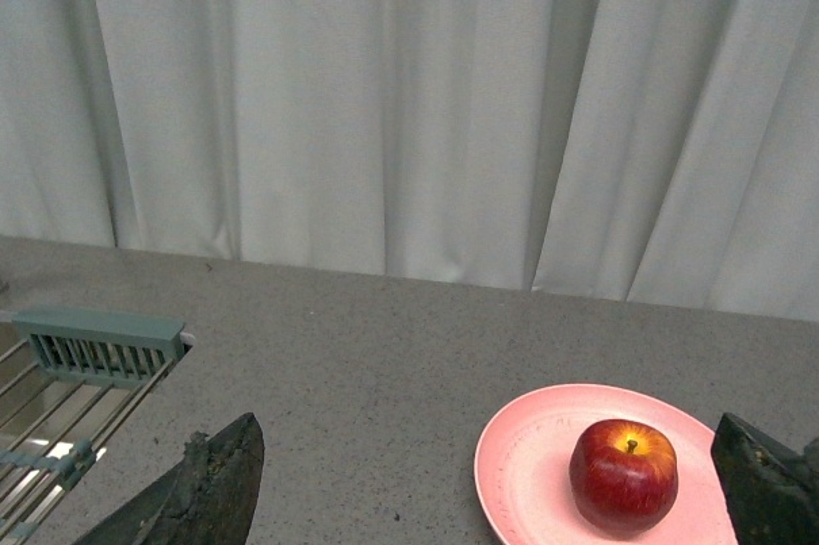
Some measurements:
- Which border of the image, right or left, is farther from the apple?
- left
- If only the right half of the picture were kept, would the apple be cropped out?
- no
